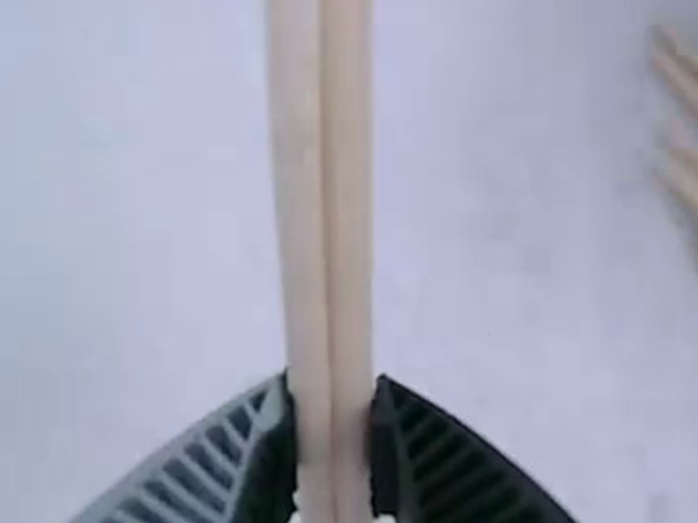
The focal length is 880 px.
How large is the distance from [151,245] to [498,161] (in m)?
0.11

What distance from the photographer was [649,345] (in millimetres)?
252

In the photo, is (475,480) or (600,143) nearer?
(475,480)

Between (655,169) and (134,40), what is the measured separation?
16.6 centimetres

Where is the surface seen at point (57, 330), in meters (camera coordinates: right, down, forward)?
(-0.096, 0.023, 0.295)

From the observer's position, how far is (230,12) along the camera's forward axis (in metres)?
0.28

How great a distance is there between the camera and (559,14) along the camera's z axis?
0.832 ft

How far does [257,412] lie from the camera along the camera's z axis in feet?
0.39

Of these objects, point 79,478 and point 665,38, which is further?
point 79,478

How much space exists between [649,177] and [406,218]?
0.07 m

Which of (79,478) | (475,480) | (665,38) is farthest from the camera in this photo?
(79,478)

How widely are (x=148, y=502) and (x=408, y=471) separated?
3.2cm

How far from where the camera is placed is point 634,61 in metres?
0.25

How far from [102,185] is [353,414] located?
18.5cm

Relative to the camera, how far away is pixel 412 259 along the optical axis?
0.27 meters

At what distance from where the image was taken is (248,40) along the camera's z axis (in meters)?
0.28

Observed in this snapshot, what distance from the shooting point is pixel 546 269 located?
25.8cm

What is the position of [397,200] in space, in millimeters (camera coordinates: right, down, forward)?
(15, -18, 268)

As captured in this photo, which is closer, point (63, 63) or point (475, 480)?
point (475, 480)

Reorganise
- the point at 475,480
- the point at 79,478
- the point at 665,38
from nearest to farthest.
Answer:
1. the point at 475,480
2. the point at 665,38
3. the point at 79,478

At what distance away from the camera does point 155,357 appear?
11.33 inches

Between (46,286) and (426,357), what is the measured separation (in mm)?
129

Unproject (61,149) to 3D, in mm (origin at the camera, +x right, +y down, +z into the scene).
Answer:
(-94, -37, 292)
